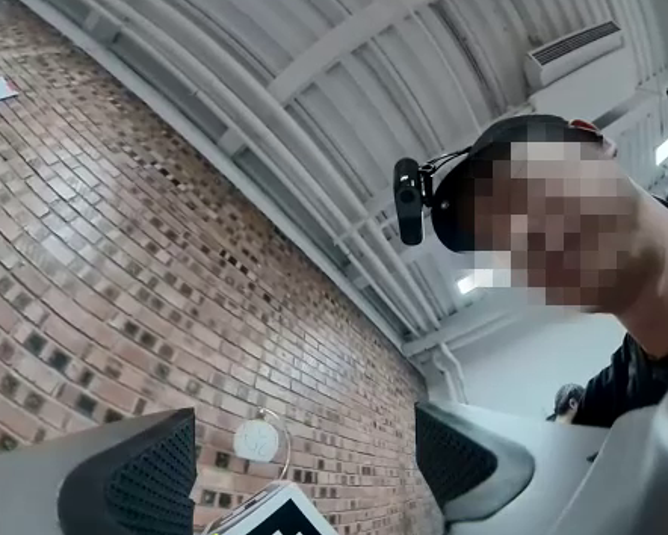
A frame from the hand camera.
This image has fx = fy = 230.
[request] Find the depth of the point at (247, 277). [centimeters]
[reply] 105.5 cm
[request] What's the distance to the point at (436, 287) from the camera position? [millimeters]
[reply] 2911 mm
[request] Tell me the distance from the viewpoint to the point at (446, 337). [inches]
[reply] 105.8 in
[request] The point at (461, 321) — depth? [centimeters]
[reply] 276.9 cm
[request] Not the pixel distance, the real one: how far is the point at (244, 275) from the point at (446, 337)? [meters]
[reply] 2.636 m
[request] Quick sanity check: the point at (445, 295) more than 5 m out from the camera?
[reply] no
